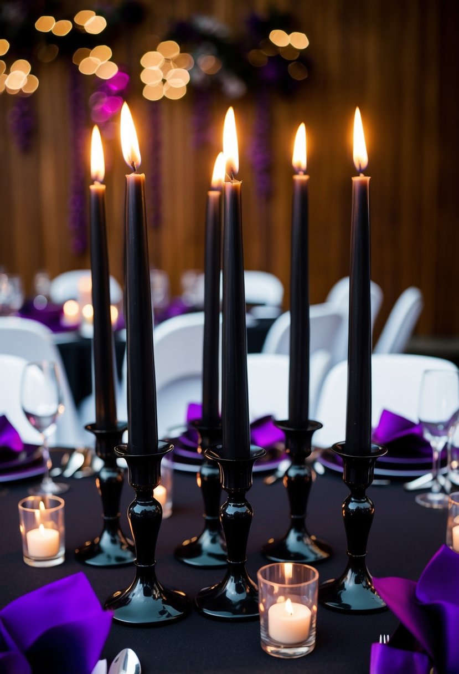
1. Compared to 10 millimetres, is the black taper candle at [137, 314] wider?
Yes
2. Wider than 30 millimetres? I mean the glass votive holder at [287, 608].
Yes
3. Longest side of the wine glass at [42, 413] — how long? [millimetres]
Around 162 millimetres
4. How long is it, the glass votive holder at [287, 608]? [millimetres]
Around 82 millimetres
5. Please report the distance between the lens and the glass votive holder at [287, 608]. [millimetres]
Around 1038 millimetres
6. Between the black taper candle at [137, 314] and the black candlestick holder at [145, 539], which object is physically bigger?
The black taper candle
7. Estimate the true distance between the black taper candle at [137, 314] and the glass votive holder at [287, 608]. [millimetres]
Around 286 millimetres
